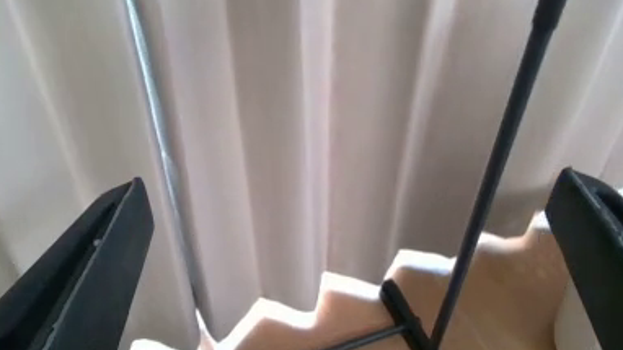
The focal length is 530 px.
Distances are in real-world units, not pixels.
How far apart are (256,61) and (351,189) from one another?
376 mm

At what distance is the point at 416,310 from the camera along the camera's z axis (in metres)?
1.202

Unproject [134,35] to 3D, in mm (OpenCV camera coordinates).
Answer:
(-201, -159, 619)

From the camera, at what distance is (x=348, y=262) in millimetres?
1188

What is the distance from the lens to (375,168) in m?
0.977

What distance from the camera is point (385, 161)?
962mm

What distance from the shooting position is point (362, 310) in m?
1.203

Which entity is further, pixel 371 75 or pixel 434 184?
pixel 434 184

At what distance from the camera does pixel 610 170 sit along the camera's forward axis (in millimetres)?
1348

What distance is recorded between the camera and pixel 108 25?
60.2 cm

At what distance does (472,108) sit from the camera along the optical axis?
0.988m

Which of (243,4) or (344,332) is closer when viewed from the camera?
(243,4)

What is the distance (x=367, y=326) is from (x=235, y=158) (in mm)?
545

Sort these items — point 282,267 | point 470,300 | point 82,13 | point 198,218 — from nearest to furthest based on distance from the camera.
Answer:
1. point 82,13
2. point 198,218
3. point 282,267
4. point 470,300

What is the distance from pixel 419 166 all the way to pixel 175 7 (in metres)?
0.637

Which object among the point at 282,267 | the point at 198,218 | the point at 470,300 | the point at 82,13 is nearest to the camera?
the point at 82,13

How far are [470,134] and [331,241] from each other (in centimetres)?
36.5

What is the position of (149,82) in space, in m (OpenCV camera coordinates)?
(-0.198, -0.113, 0.662)

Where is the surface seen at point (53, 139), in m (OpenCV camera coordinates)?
(-0.348, -0.047, 0.722)

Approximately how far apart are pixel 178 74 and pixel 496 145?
1.369 feet

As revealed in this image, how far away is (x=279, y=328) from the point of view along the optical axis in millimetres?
1163

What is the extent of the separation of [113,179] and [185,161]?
0.115 metres
